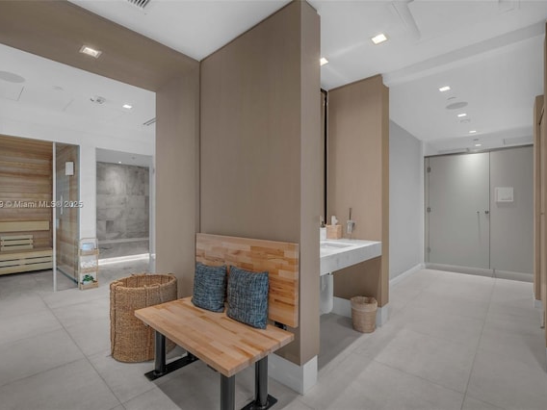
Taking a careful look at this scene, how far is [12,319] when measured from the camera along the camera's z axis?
3282 millimetres

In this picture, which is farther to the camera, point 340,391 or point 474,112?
point 474,112

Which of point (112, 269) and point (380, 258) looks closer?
point (380, 258)

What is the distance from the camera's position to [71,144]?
463 cm

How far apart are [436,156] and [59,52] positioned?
20.6 ft

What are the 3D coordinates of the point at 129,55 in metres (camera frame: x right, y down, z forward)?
(-1.24, -1.29, 2.52)

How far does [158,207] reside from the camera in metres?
3.28

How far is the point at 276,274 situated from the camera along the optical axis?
2057 millimetres

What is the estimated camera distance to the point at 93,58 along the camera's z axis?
2.52 metres

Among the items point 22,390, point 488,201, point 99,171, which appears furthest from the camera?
point 99,171

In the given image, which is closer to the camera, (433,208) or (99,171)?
(433,208)

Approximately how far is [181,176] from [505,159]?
18.9 feet

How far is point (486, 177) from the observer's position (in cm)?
567

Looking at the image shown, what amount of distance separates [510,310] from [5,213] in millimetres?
8159

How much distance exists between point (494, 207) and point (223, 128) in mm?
5542

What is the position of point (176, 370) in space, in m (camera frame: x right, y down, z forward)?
(-0.75, 1.28, 2.28)

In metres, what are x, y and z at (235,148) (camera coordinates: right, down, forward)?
(-0.31, -0.46, 2.43)

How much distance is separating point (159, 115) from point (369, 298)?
308cm

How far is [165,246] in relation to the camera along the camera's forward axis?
10.5 ft

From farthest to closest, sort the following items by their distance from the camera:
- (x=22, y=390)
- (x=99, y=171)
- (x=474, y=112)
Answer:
(x=99, y=171) > (x=474, y=112) > (x=22, y=390)

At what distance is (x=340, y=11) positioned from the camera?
7.00 ft

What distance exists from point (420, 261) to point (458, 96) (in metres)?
3.46

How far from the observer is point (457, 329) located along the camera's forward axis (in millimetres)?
3141
